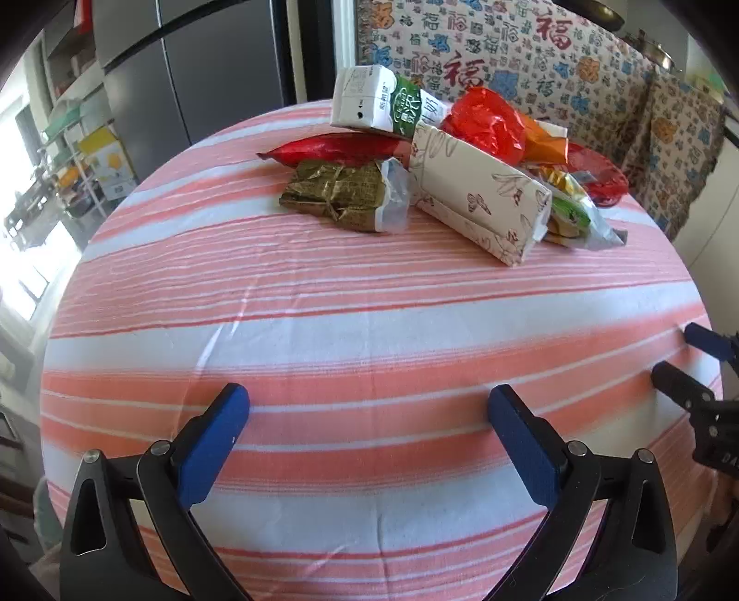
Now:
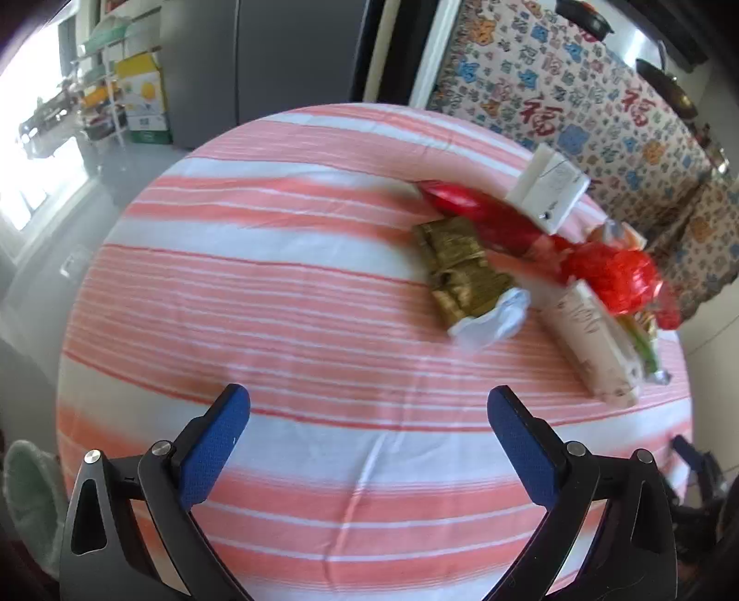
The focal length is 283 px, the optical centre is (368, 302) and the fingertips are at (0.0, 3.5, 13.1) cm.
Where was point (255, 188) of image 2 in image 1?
[169, 197]
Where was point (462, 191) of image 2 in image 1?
[308, 140]
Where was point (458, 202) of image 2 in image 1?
[306, 149]
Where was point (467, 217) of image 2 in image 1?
[318, 157]
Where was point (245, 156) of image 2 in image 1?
[166, 180]
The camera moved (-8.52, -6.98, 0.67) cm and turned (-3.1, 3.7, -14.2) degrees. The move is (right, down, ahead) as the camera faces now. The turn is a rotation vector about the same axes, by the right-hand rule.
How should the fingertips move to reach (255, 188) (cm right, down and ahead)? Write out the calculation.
Same point in image 1: (169, 197)
Lens distortion: too large to triangulate
Depth ≈ 17.3 cm
Right of the camera ≈ -7.8 cm
Down from the camera ≈ -7.9 cm
Offset = (right, down, depth) - fingertips = (-7.8, -7.9, 17.3) - (0.0, 3.5, 13.1) = (-7.8, -11.4, 4.2) cm
Between the fingers? no
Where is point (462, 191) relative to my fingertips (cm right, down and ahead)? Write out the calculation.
Same point in image 1: (308, 140)
Lens distortion: too large to triangulate
Depth ≈ 16.8 cm
Right of the camera ≈ 6.2 cm
Down from the camera ≈ -7.3 cm
Offset = (right, down, depth) - fingertips = (6.2, -7.3, 16.8) - (0.0, 3.5, 13.1) = (6.2, -10.8, 3.7) cm
Between the fingers? no
